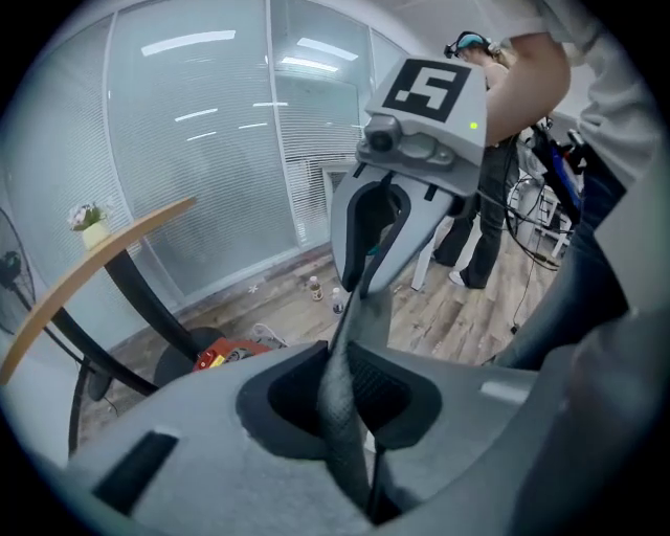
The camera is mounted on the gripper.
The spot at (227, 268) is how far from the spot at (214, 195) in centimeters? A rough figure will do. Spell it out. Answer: fifty-six centimetres
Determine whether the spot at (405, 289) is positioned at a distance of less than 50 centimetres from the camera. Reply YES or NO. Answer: NO
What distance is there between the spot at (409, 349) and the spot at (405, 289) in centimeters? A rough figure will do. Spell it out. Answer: forty-two centimetres
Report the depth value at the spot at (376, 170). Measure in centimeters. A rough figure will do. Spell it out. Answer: twelve centimetres
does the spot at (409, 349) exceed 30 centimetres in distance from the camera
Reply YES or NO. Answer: YES
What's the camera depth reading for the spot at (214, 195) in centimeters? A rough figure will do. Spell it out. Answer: eighty-four centimetres
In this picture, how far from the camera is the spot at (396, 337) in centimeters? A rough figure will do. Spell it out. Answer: seventy-four centimetres
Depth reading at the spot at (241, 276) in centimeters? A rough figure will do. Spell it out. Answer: one hundred nineteen centimetres
